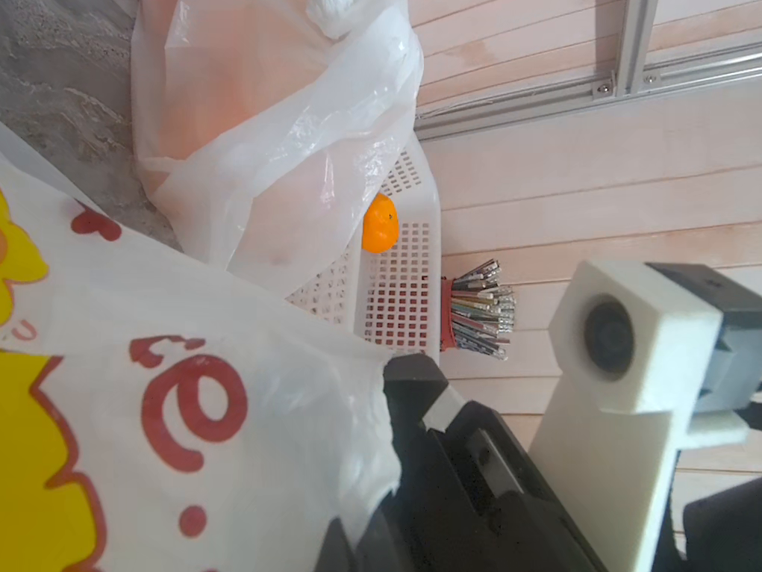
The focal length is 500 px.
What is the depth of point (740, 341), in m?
0.113
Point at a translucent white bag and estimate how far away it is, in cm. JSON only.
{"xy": [274, 39], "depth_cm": 29.8}
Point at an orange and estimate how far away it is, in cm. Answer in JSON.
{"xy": [378, 225], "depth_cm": 57.8}
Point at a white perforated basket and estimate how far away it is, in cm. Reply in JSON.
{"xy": [378, 293], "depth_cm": 63.6}
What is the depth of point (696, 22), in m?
0.634
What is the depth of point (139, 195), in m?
0.343
